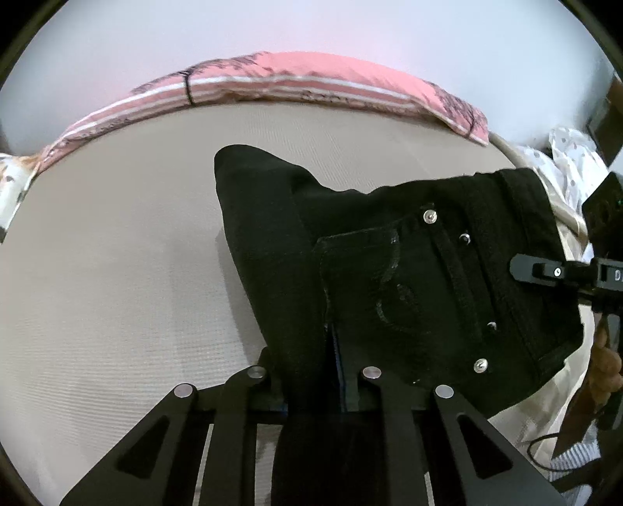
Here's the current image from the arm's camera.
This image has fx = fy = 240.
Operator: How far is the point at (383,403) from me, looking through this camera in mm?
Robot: 65
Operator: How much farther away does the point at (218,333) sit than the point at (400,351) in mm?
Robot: 33
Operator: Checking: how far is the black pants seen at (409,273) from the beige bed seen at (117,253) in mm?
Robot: 255
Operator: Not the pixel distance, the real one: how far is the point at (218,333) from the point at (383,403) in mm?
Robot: 136
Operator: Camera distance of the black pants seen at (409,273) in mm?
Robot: 148
